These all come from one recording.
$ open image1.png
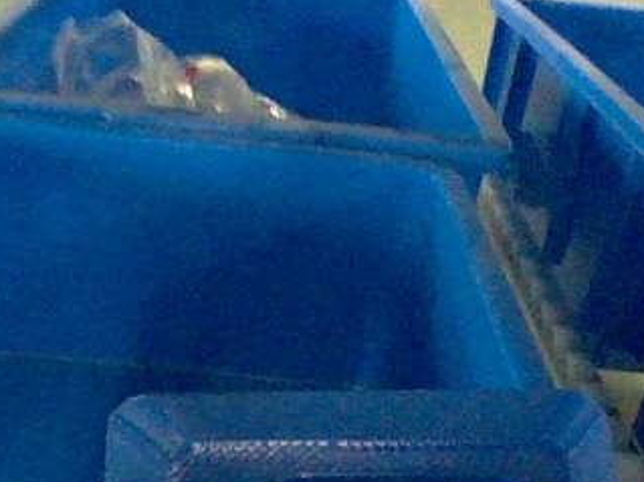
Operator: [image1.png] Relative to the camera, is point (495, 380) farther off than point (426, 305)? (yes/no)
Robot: No.
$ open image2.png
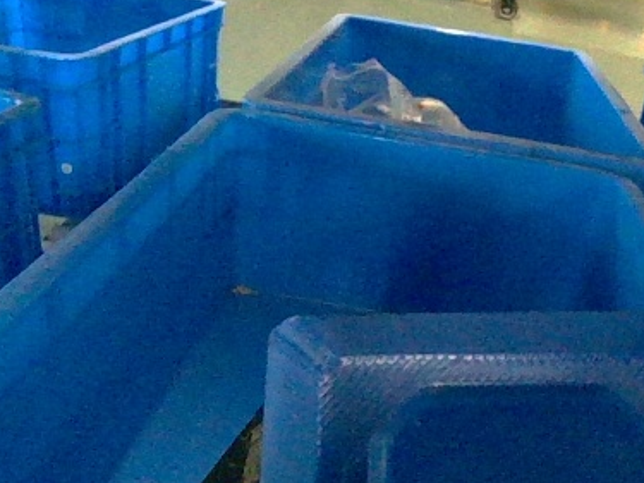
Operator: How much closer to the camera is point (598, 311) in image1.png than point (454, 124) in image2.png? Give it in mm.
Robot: 257mm.
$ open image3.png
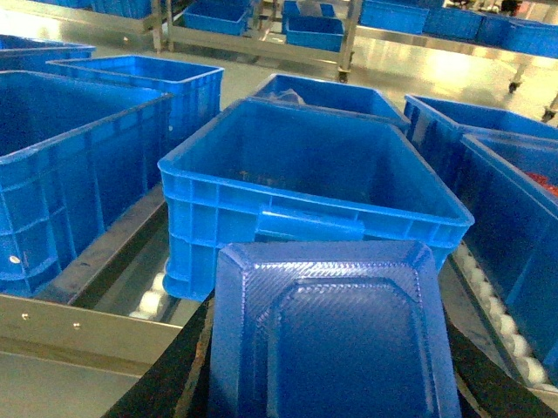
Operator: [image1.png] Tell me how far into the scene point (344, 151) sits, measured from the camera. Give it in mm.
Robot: ~472mm.
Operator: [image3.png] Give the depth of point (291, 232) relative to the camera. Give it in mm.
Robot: ~338mm.
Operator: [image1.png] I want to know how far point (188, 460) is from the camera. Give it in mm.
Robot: ~64mm.
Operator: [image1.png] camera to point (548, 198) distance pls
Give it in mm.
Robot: ~721mm.
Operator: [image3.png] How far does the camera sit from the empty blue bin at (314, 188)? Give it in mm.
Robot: ~764mm.
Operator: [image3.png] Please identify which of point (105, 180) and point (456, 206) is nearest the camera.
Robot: Point (456, 206).
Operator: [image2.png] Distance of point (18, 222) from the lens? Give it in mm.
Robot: ~544mm.
